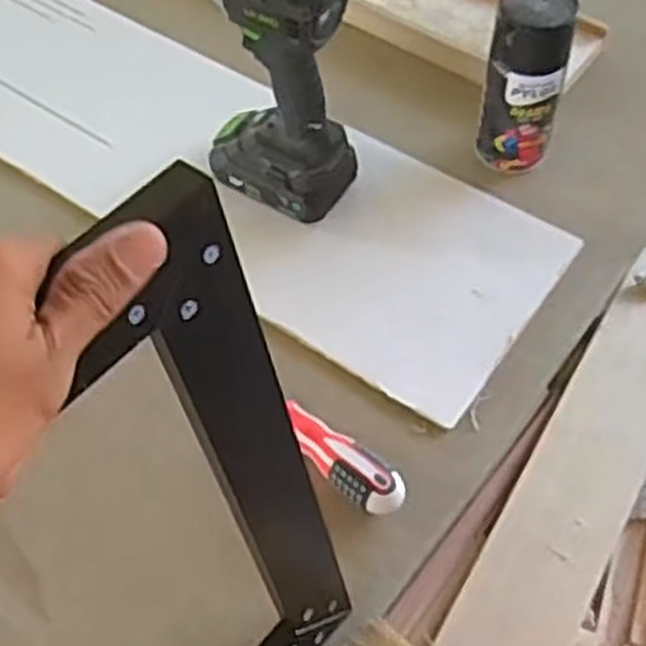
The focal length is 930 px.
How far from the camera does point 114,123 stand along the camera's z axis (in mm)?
858

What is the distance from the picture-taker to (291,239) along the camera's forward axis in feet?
2.58

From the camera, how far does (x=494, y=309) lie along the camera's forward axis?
752 millimetres

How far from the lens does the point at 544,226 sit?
790 millimetres

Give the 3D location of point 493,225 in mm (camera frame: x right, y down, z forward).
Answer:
(143, -83, 789)

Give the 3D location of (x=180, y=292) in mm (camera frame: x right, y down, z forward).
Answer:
(-57, -12, 368)

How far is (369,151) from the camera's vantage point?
2.717ft

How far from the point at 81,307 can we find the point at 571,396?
1.28 m

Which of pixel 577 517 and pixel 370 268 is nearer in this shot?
pixel 370 268

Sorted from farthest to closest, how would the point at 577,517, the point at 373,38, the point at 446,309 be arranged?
the point at 577,517 → the point at 373,38 → the point at 446,309

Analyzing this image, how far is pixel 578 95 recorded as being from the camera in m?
0.87

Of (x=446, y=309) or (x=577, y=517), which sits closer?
(x=446, y=309)

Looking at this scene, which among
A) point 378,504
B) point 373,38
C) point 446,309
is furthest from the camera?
point 373,38

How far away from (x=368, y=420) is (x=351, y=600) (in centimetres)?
13.4

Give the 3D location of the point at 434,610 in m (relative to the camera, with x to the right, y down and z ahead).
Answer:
(0.153, 0.396, 1.315)

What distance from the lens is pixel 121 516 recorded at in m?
0.65

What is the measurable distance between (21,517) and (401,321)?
0.32 meters

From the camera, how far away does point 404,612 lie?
1306 mm

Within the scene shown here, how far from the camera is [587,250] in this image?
79.7 centimetres

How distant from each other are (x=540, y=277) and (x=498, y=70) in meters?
0.17

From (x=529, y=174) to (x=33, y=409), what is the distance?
630mm

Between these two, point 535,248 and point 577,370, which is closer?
point 535,248

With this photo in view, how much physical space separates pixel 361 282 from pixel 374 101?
0.24 m
